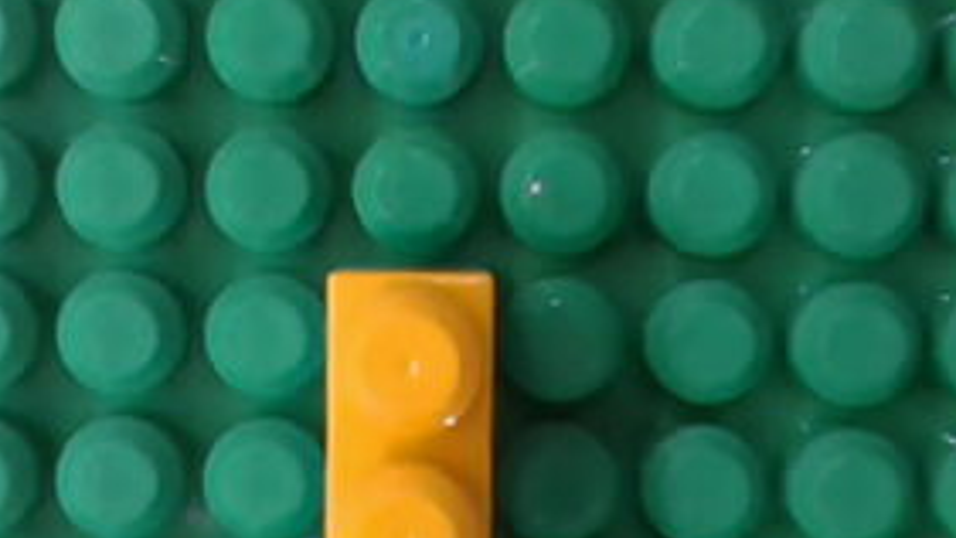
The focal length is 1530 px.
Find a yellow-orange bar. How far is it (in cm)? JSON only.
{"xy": [409, 318], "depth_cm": 26.9}
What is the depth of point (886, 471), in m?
0.327
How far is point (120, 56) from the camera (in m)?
0.321
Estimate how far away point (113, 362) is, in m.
0.326
